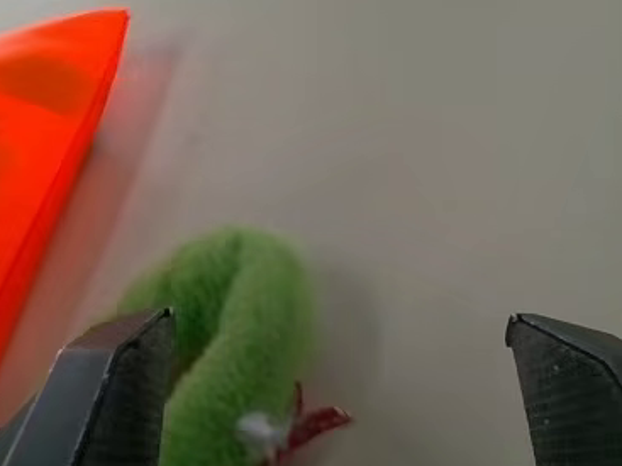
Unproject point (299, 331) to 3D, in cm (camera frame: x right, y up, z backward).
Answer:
(-0.2, -1.9, -12.9)

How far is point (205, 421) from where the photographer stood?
0.112 metres

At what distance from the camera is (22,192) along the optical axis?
18.8 cm

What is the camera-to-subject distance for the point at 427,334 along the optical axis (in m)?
0.135

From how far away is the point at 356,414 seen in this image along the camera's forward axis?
0.418ft

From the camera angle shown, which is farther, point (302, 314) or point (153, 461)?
point (302, 314)

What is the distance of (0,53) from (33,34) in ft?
0.044

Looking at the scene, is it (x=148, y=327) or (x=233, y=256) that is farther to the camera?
(x=233, y=256)

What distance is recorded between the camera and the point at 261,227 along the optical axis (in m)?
0.175

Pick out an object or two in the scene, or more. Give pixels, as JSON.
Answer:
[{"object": "green ring", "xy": [221, 378]}]

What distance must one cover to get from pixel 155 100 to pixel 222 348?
0.133 m

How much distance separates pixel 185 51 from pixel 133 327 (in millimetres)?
183

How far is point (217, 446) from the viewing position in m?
0.111

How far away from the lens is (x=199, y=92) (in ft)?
0.747

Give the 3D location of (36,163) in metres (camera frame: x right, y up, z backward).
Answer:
(-0.081, 0.021, -0.195)

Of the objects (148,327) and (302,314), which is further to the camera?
(302,314)

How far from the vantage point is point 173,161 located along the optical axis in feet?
0.681

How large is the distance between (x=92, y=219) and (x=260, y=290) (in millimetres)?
90
